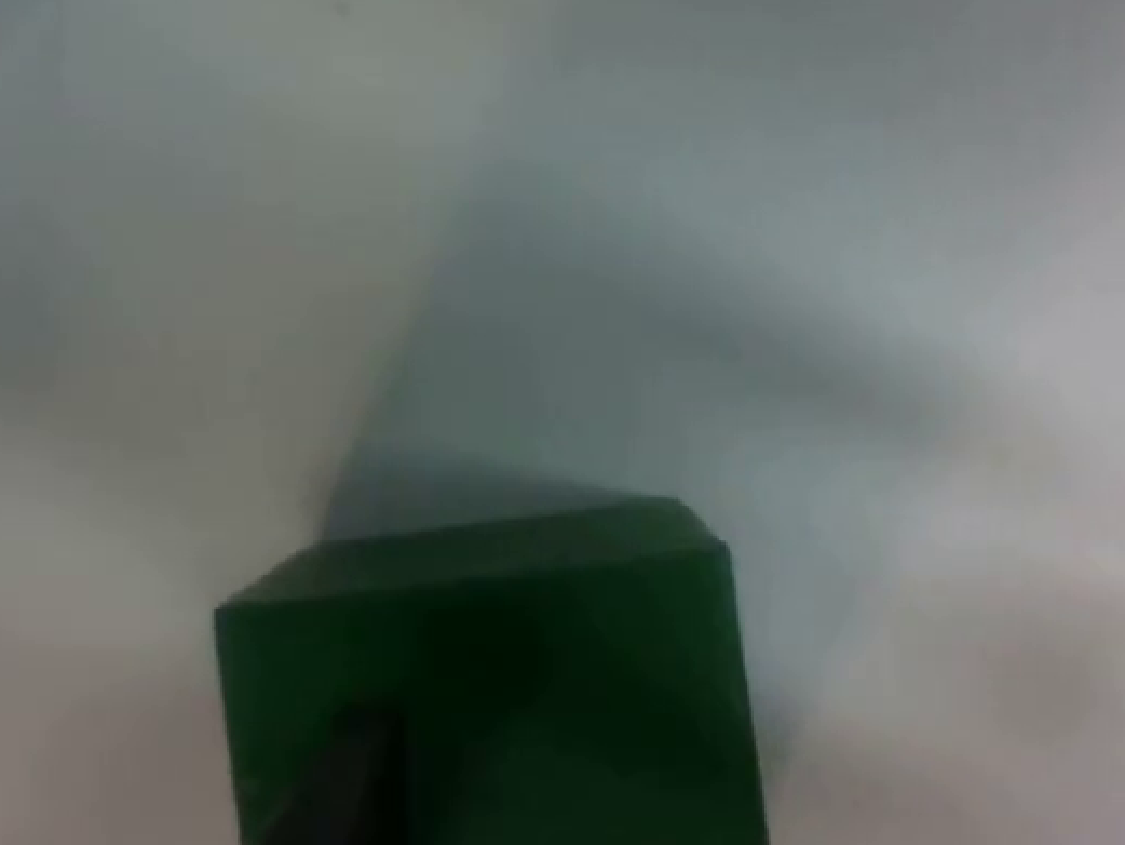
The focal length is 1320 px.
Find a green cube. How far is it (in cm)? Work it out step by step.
Location: (556, 655)
Edge pixels: (234, 772), (748, 704)
Apparent size = √((748 − 234)² + (772 − 704)²) = 518 px
Real size ≈ 4.8 cm
Distance = focal length × real size ÷ apparent size = 1320 × 4.8 ÷ 518 = 12.2 cm
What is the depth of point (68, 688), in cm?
17.6
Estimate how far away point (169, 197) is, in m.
0.173
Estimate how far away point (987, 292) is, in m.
0.163
